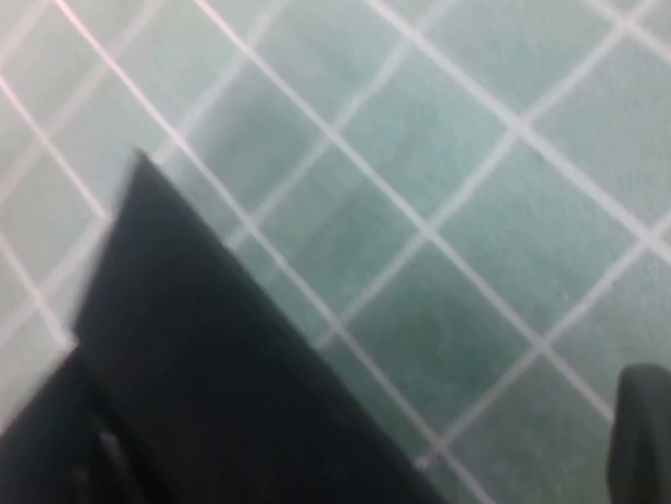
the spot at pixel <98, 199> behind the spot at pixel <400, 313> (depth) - 7 cm
